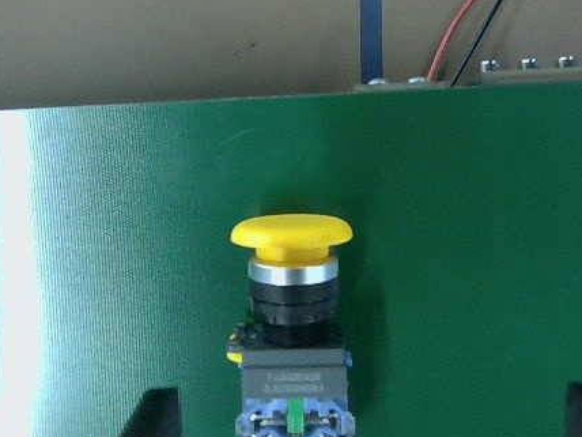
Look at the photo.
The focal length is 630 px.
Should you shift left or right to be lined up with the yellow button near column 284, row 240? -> For the yellow button near column 284, row 240, it's left.
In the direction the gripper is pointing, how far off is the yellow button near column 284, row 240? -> 2.2in or so.
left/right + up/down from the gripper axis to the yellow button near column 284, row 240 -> The gripper should go 1.0in to the left and 1.1in up.
